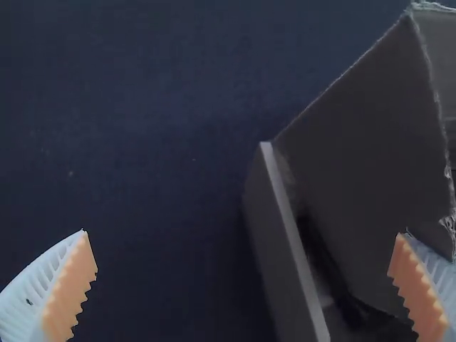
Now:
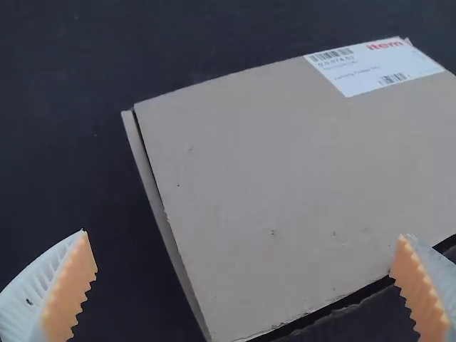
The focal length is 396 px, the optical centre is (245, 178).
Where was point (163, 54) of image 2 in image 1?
[265, 94]
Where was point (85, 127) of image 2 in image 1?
[181, 144]
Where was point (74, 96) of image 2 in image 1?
[172, 113]
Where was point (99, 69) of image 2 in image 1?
[200, 94]
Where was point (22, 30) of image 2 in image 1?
[118, 37]
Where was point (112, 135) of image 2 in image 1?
[209, 158]
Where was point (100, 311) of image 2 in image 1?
[167, 327]
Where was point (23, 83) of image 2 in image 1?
[116, 87]
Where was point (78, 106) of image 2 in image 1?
[175, 123]
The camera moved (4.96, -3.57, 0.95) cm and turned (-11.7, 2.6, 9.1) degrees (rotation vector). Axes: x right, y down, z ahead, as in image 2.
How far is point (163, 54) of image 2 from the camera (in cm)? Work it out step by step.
Match in image 1: (265, 94)
Lens distortion: too large to triangulate
Estimated depth ≈ 28.6 cm
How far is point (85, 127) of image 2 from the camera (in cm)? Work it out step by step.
Match in image 1: (181, 144)
Lens distortion: too large to triangulate
Estimated depth ≈ 26.5 cm
